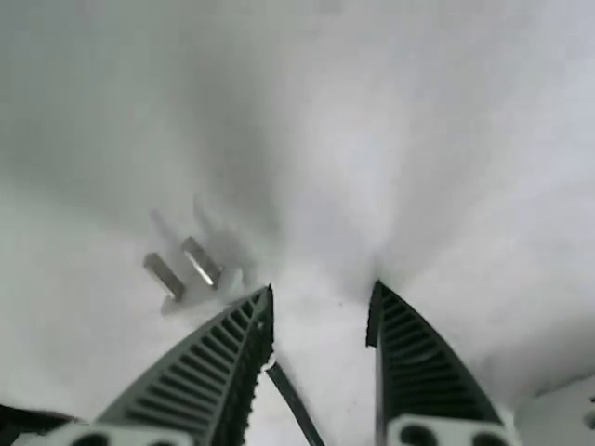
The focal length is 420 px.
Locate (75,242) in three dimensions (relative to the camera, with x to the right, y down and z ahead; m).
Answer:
(-0.065, 0.008, 0.131)

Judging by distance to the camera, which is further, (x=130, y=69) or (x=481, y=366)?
(x=481, y=366)

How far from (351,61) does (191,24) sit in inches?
1.28

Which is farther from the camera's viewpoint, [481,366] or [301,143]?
[481,366]

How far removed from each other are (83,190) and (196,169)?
0.035 meters

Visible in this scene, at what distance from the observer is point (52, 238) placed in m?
0.131

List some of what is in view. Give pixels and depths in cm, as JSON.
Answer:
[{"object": "white two-prong plug", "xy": [203, 261], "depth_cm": 12.4}]

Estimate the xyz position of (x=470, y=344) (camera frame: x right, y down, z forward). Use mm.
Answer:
(57, 39, 132)

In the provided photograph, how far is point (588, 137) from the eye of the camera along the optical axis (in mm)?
86

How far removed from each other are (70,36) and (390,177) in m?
0.076

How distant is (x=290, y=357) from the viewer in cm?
15.2

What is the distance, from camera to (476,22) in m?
0.076

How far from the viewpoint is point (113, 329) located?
0.158 metres

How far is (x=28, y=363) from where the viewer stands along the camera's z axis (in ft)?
0.592

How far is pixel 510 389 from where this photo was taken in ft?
0.467

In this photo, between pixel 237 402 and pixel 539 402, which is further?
pixel 539 402

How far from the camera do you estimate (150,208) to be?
0.383ft

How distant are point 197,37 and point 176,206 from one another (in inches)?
1.82
